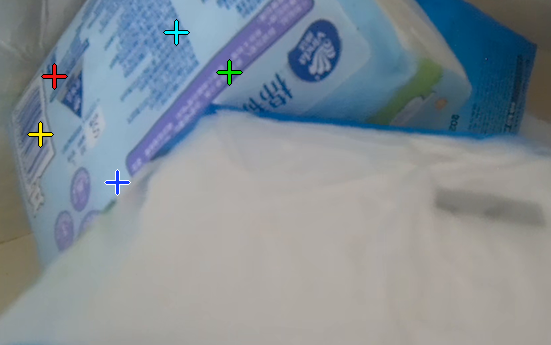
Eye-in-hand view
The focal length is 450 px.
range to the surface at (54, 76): 0.16 meters
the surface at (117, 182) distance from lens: 0.14 meters
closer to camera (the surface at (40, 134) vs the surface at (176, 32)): The surface at (176, 32)
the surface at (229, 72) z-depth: 0.11 meters
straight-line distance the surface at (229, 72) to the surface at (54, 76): 0.07 meters
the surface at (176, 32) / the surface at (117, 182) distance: 0.04 meters
